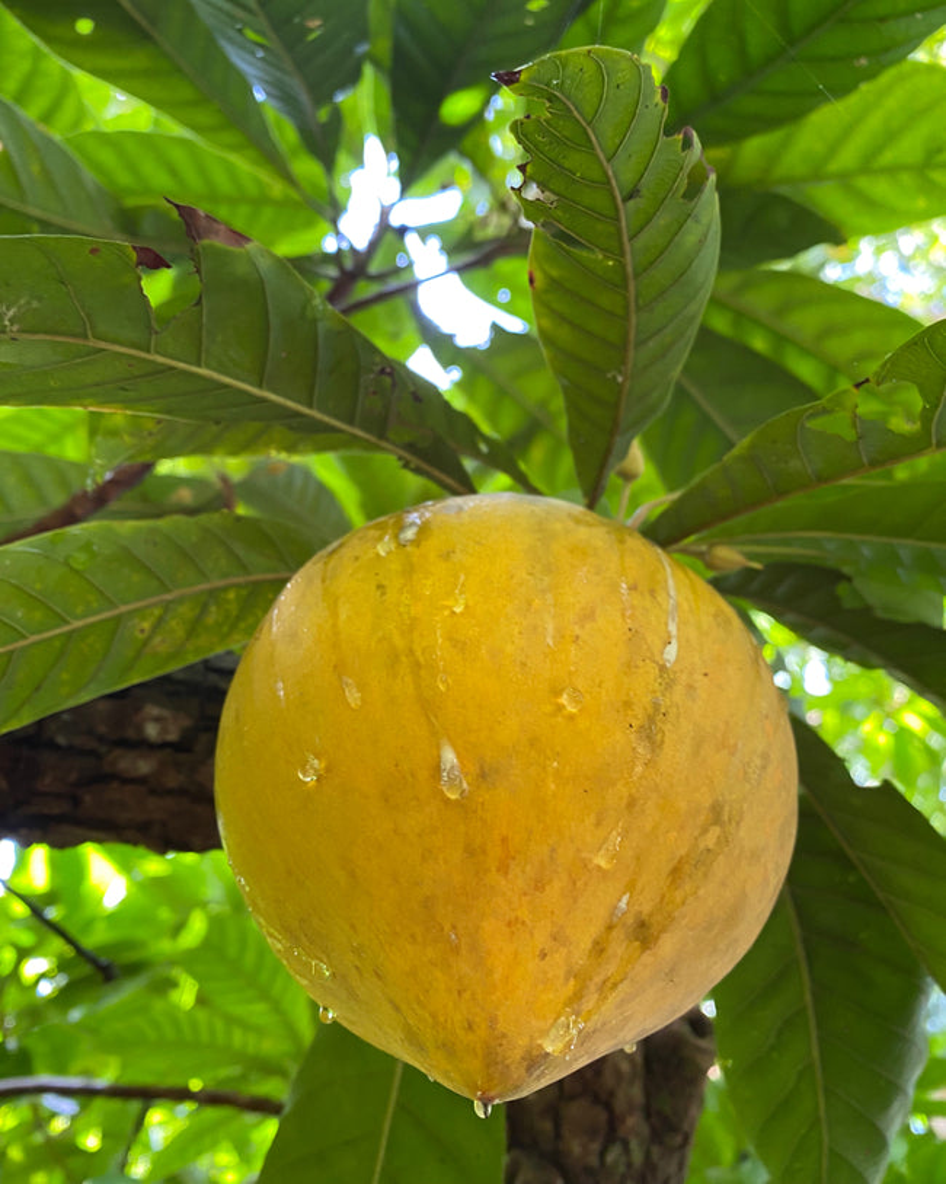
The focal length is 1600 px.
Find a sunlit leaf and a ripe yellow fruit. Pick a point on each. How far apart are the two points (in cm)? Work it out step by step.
Sunlit leaf: pixel (613, 245), depth: about 32.9 cm
Ripe yellow fruit: pixel (505, 787), depth: about 27.1 cm
Offset across the image: about 10.7 cm
Depth offset = 32.9 - 27.1 = 5.8 cm
Straight-line distance = sqrt(offset across the image^2 + depth offset^2) = sqrt(10.7^2 + 5.8^2) = 12.2 cm
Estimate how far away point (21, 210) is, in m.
0.394
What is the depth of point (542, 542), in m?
0.301
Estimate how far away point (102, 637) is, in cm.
36.2
